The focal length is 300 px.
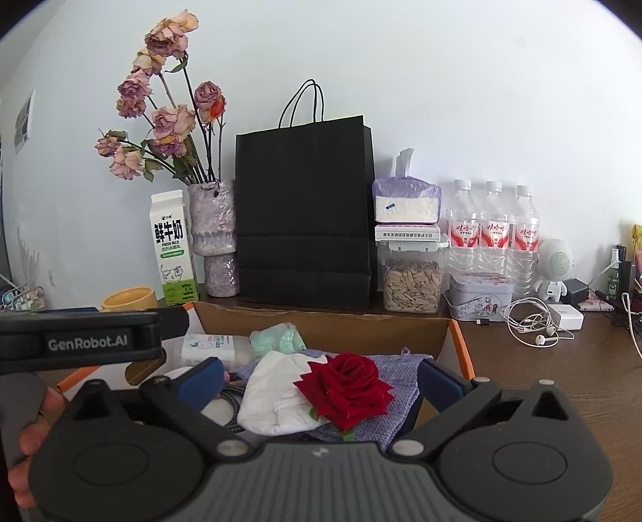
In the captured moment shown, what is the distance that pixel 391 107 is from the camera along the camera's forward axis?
488 mm

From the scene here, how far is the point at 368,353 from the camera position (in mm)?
325

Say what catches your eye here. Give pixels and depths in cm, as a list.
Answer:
- red fabric rose (347,388): 16.9 cm
- white cloth (273,398): 18.9 cm
- lilac knitted pouch (397,370): 21.1 cm
- box (321,317): 32.7 cm

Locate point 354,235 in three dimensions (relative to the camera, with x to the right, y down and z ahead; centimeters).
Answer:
(5.3, -8.7, 47.6)

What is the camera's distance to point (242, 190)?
52.2 cm

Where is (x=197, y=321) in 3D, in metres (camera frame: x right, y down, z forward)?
(-0.167, 0.042, 0.375)

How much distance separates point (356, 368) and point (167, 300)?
1.684ft

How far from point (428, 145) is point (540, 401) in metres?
0.540

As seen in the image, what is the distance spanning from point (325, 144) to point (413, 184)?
0.162m

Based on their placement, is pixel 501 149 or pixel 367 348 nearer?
pixel 367 348

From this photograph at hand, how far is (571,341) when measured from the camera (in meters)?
0.333

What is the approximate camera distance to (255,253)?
55.0 centimetres

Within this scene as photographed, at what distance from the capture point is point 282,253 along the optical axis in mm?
532

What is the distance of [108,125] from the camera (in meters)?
0.695

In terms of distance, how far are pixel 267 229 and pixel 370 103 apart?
320 mm

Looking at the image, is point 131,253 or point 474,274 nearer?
point 474,274

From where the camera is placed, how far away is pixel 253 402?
185 mm

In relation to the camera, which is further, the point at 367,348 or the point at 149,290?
the point at 149,290
